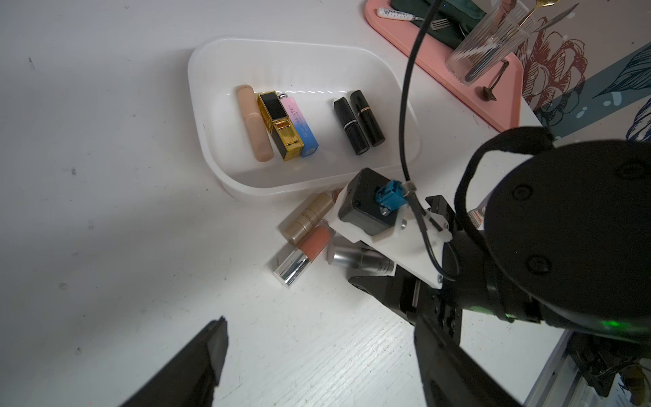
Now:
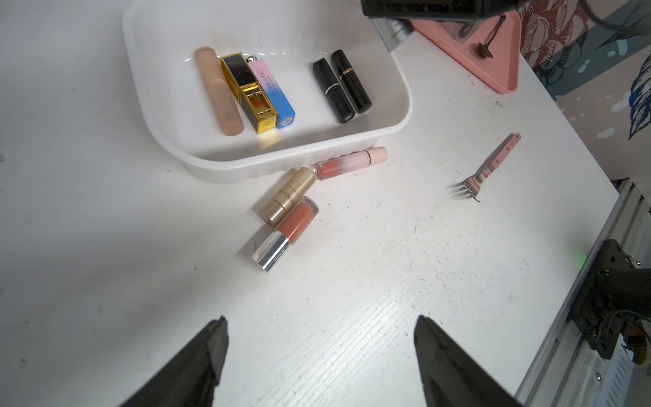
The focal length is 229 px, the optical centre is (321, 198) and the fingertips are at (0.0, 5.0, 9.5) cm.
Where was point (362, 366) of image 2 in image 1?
[368, 381]
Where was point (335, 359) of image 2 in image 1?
[343, 372]
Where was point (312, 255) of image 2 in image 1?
[327, 273]
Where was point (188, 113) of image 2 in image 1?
[227, 140]
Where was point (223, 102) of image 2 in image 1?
[258, 133]
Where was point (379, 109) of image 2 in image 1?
[391, 144]
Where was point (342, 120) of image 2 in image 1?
[358, 152]
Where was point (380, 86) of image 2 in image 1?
[393, 124]
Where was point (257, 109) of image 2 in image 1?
[286, 140]
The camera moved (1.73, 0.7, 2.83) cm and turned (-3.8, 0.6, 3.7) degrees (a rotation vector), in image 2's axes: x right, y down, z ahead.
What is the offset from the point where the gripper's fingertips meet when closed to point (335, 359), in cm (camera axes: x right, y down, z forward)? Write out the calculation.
In image 1: (343, 372)
Lens distortion: small
Without the rotation = (343, 372) rotated by (3.8, -0.6, -3.7) degrees = (350, 347)
Shift in x = 350 - 335 = 15 px
Pixels from centre = 350 - 321 = 29 px
Depth = (focal length × move right - pixels from centre × move ahead) / shift = (229 × 1.73 - 29 × 2.83) / 15 = (396.17 - 82.07) / 15 = 314.1 / 15 = 20.9 cm
Right of the camera ≈ 1.3 cm
Down from the camera ≈ 13.7 cm
From the fingertips = (right, down, depth) - fingertips = (1.3, 13.7, 20.9) - (0.0, 5.0, 9.5) = (1.3, 8.7, 11.4) cm
Is that point where the fingertips would close? no
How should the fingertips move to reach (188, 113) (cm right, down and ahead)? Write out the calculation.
In image 1: (227, 140)
Lens distortion: small
Without the rotation = (227, 140) rotated by (3.8, -0.6, -3.7) degrees = (218, 130)
Shift in x = 218 - 188 = 30 px
Pixels from centre = 218 - 321 = -103 px
Depth = (focal length × move right - pixels from centre × move ahead) / shift = (229 × 1.73 - (-103) × 2.83) / 30 = (396.17 - (-291.49)) / 30 = 687.66 / 30 = 22.9 cm
Right of the camera ≈ -13.3 cm
Down from the camera ≈ -8.0 cm
From the fingertips = (right, down, depth) - fingertips = (-13.3, -8.0, 22.9) - (0.0, 5.0, 9.5) = (-13.3, -13.0, 13.4) cm
Is that point where the fingertips would close? no
